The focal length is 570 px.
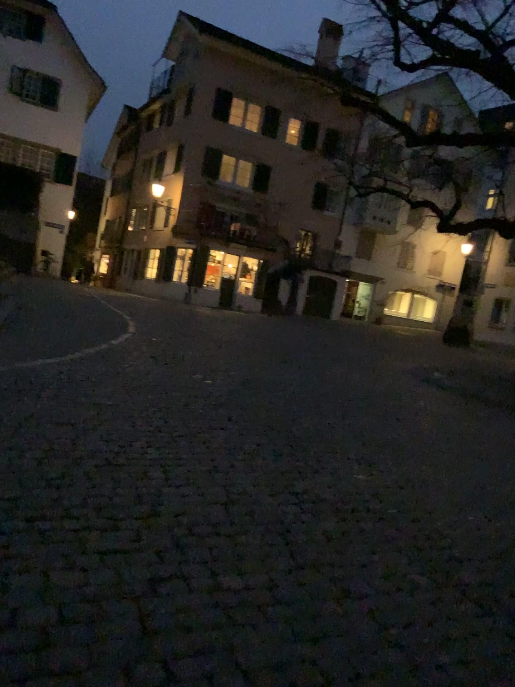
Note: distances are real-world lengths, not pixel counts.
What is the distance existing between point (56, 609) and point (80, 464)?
1546 mm

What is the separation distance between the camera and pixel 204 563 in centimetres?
259

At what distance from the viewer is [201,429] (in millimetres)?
4902

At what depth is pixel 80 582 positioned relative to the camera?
225 centimetres

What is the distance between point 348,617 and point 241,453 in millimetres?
2123

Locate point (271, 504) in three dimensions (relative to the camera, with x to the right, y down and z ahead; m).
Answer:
(0.09, 1.03, 3.47)

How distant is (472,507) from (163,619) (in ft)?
9.09

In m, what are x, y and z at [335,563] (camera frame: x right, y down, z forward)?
(0.39, 1.14, 2.84)

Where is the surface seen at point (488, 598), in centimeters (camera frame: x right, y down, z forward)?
(112, 127, 274)

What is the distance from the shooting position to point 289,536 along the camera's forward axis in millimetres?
3051

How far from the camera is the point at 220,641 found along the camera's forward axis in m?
2.05

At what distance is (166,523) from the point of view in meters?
2.93

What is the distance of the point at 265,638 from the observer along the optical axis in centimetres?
211

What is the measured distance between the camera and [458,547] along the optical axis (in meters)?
3.34

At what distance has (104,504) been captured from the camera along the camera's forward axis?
9.91 feet
